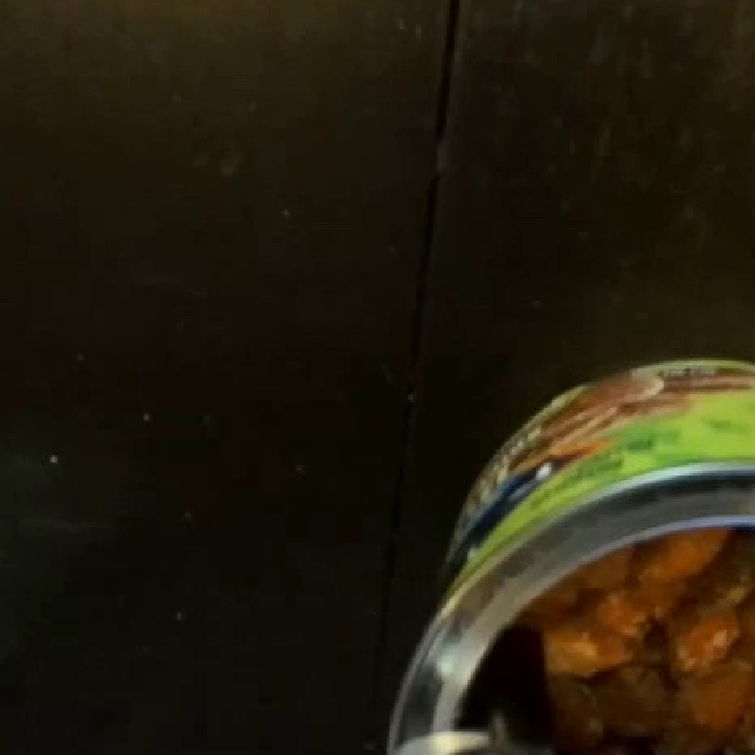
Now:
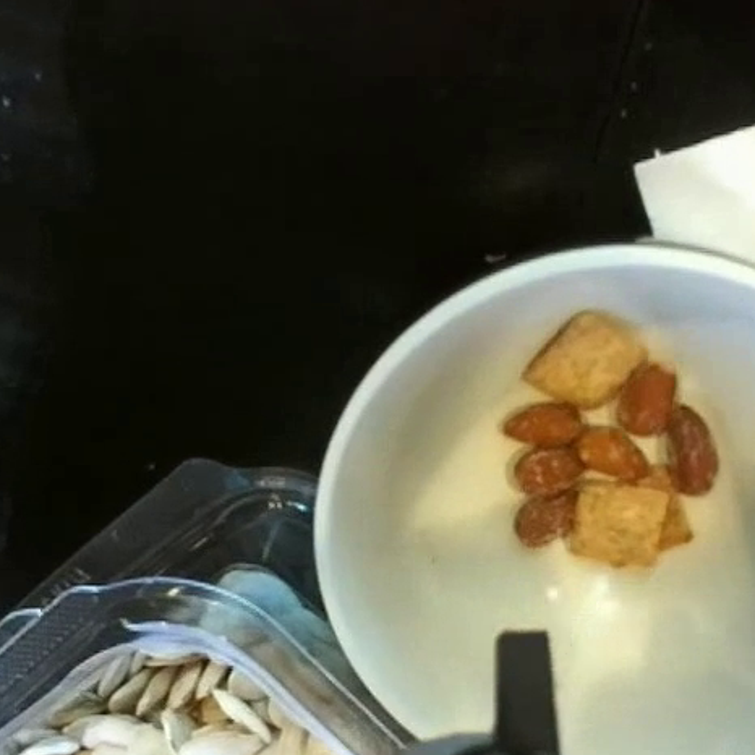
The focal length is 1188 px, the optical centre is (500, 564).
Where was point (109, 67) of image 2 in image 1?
out of view
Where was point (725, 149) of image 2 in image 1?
out of view
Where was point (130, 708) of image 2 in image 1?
out of view
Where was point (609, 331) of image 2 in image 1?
out of view
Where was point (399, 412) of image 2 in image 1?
out of view
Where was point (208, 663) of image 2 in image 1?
out of view
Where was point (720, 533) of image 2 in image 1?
out of view
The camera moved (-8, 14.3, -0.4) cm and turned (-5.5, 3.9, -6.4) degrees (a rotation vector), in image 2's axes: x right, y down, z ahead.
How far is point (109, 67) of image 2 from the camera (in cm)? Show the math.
In image 1: out of view, so can't triangulate
Depth ≈ 24.9 cm
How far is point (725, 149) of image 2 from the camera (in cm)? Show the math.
In image 1: out of view, so can't triangulate
Depth ≈ 24.7 cm
